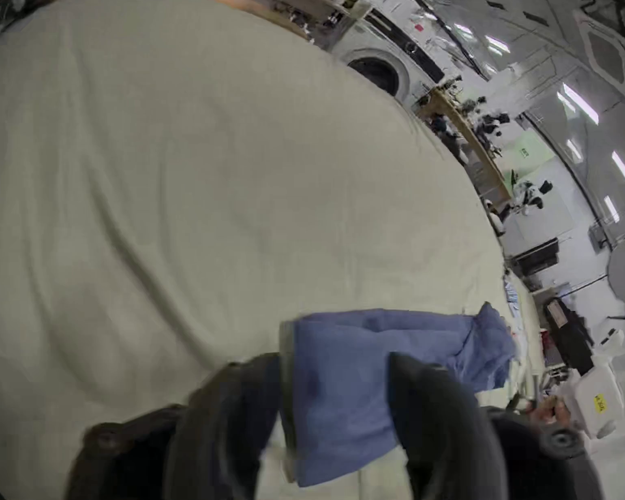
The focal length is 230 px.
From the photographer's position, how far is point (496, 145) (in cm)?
336.9

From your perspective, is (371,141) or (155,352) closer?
(155,352)

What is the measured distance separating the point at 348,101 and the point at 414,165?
207mm

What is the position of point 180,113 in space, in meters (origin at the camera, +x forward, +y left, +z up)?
(0.175, 0.129, 0.130)

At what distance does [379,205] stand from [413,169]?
0.232 meters

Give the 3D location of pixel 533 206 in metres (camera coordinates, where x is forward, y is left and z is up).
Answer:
(2.596, -3.641, 0.747)

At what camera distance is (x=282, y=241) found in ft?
0.611

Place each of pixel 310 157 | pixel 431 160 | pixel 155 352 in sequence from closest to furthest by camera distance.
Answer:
1. pixel 155 352
2. pixel 310 157
3. pixel 431 160

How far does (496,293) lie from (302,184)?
67.6cm

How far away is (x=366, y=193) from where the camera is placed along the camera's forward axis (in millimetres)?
292

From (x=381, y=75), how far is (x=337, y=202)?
4.096 feet

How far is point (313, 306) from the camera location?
0.583 feet

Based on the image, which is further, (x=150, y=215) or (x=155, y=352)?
(x=150, y=215)

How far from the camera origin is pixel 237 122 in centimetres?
21.4

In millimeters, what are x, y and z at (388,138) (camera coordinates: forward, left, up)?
(454, -164, 249)

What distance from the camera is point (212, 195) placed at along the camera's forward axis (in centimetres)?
16.6

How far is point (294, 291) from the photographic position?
174mm

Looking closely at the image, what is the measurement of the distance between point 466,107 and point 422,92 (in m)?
4.562

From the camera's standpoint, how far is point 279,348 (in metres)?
0.146

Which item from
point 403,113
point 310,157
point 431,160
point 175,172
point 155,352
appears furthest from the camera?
point 403,113

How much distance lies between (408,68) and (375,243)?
4.141ft

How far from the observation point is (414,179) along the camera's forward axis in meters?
0.428

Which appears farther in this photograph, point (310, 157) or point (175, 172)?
point (310, 157)
